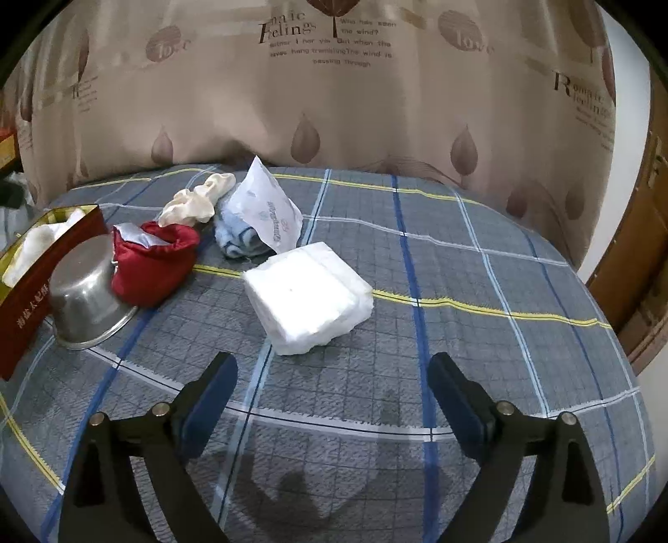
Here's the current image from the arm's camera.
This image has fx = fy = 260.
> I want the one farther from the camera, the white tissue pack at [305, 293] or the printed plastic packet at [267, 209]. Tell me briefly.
The printed plastic packet is further away.
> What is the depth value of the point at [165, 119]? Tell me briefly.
The point at [165, 119] sits about 32.4 cm away.
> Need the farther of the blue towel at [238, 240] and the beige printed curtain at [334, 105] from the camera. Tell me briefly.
The beige printed curtain is farther.
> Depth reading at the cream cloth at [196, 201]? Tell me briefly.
I'd estimate 21.4 cm.
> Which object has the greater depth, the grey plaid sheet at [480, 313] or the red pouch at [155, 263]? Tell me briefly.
The grey plaid sheet, by depth.
